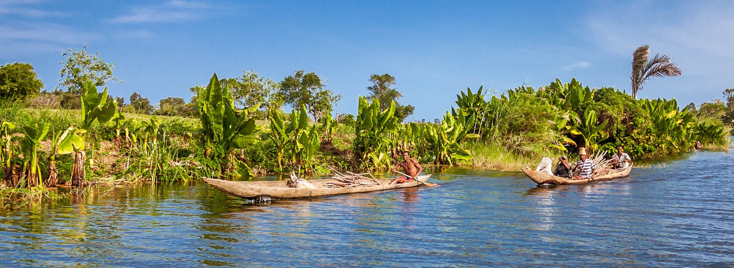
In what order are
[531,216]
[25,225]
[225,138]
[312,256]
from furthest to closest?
1. [225,138]
2. [531,216]
3. [25,225]
4. [312,256]

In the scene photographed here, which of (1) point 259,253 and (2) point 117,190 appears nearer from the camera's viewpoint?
(1) point 259,253

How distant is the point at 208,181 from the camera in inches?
376

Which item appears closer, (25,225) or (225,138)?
(25,225)

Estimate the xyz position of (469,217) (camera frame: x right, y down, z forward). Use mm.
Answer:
(1794, 1458, 9484)

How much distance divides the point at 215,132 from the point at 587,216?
923cm

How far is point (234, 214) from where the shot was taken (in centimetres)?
947

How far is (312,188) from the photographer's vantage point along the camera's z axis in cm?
1112

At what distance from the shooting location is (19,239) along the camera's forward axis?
23.7 ft

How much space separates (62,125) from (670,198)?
14.9 m

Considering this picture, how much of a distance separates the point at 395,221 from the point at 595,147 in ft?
57.6

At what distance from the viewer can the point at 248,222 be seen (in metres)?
8.77

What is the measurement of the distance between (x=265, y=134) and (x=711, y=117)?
36.6 metres

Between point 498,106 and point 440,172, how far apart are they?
19.2 ft

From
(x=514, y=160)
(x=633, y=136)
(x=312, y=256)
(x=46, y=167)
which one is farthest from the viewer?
(x=633, y=136)

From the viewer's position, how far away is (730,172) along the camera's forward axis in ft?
58.6

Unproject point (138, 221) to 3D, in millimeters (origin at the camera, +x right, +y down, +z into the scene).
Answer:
(-3660, 1402, 8680)

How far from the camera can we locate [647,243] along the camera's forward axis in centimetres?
759

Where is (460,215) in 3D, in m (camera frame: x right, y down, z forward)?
(1.68, 1.45, 9.67)

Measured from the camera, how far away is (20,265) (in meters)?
6.10

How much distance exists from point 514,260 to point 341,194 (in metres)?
5.90

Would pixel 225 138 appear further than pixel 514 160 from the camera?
No

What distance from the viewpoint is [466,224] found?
881 cm
